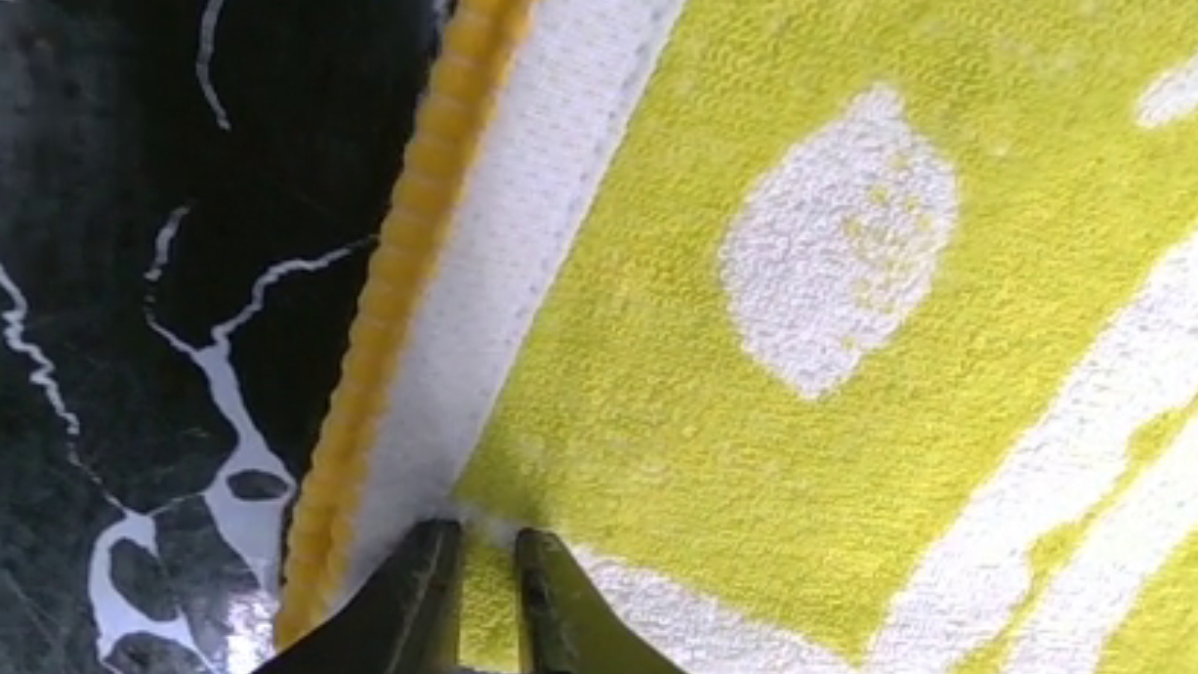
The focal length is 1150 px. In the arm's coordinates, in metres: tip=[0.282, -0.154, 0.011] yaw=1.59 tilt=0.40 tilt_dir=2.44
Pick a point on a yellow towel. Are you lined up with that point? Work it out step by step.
Yellow towel: at (906, 253)
Going straight down, the gripper lands at: (476, 560)
Gap right in the picture ≈ 0.053 m
Gap up in the picture ≈ 0.039 m
Picture right, in the arm's axes = (cos(yaw), sin(yaw)) = (cos(1.59), sin(1.59)) = (-0.019, 1.000)
Picture up, in the arm's axes = (-sin(yaw), cos(yaw)) = (-1.000, -0.019)
Move = gap right · picture right + gap up · picture up = 0.053 · (-0.019, 1.000) + 0.039 · (-1.000, -0.019) = (-0.040, 0.052) m
New position = tip + move = (0.282, -0.154) + (-0.040, 0.052) = (0.242, -0.102) m
Length of the move = √((-0.040)² + 0.052²) = 0.066 m
Lined up (within 0.02 m)? 0.066 ≥ 0.02, so no
